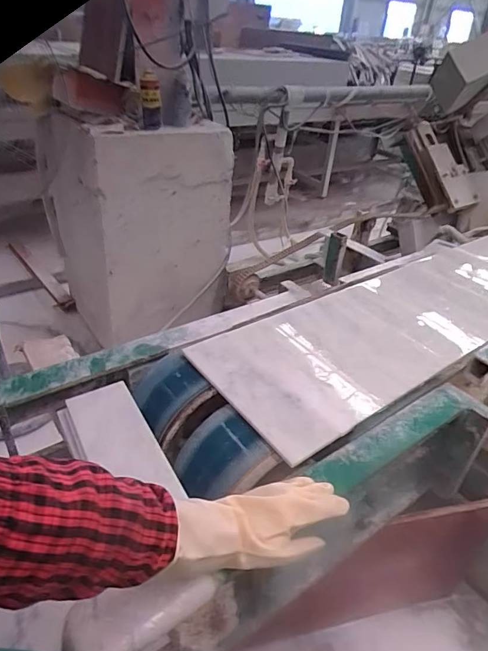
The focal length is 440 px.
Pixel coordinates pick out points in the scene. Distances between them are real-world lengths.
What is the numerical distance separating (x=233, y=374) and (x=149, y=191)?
38.03 inches

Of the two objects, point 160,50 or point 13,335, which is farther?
point 13,335

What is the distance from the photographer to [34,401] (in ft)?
2.430

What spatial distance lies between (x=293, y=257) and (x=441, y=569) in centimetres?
180.6

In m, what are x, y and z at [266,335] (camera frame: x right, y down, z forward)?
(0.043, 0.020, 0.853)

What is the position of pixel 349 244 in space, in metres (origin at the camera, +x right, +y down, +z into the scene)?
(0.397, -0.305, 1.644)

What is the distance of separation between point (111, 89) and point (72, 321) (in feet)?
3.586

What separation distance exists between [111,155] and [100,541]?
1313 millimetres

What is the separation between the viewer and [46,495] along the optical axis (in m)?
0.321

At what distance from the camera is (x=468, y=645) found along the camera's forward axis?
108.4 centimetres

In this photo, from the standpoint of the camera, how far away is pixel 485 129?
61.27 inches

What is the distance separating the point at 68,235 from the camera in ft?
6.037

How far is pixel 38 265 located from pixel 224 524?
218.7 centimetres

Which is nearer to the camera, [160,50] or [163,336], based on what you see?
[163,336]

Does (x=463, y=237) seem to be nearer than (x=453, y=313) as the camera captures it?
No

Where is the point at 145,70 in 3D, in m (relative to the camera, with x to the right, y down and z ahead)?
(-0.316, -0.816, 1.392)

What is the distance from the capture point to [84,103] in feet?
4.710

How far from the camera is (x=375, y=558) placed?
3.228 feet

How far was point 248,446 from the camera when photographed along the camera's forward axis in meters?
0.660

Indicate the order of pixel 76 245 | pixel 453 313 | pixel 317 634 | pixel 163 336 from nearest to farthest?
1. pixel 163 336
2. pixel 453 313
3. pixel 317 634
4. pixel 76 245

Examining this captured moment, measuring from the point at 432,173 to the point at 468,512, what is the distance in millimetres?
1127

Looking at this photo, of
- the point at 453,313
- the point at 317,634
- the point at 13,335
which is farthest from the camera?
the point at 13,335

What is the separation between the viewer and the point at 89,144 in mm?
1395
